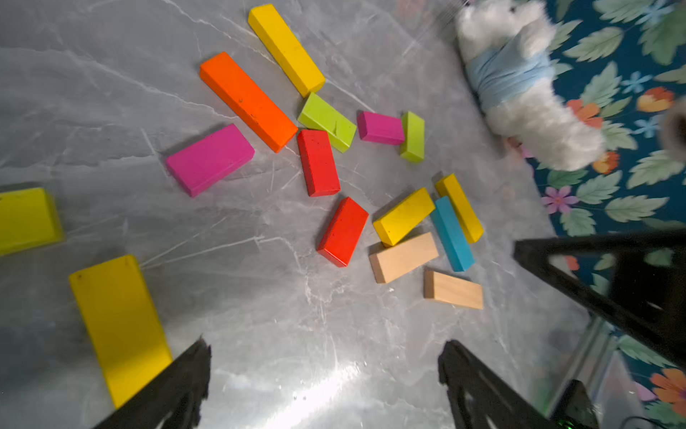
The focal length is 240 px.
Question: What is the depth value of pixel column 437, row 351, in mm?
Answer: 273 mm or so.

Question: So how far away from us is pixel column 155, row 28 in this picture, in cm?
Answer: 19.5 cm or so.

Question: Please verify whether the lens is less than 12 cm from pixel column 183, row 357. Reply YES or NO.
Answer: YES

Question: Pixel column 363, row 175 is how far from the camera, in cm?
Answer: Roughly 27.8 cm.

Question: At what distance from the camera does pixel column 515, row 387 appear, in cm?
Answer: The camera is 32.9 cm from pixel column 515, row 387.

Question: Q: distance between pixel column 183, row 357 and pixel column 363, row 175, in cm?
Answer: Somewhere around 23.5 cm.

